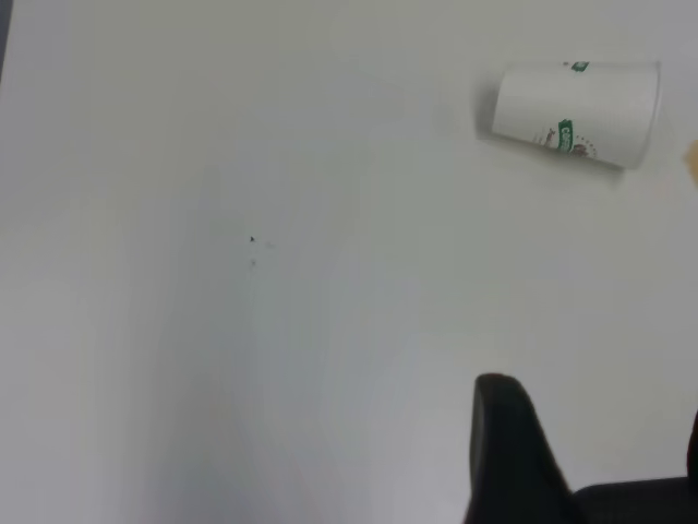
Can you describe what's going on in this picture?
A white paper cup with green printing lies on its side on a plain, pale surface, toward the upper right. Black gripper parts reach in from the lower right, and a bit of something tan shows at the right edge. The rest of the surface is mostly bare, apart from a few tiny dark specks.
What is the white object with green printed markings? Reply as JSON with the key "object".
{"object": "paper cup"}
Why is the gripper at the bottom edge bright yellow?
It's black, not yellow.
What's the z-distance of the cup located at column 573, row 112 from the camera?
Approx. 517mm
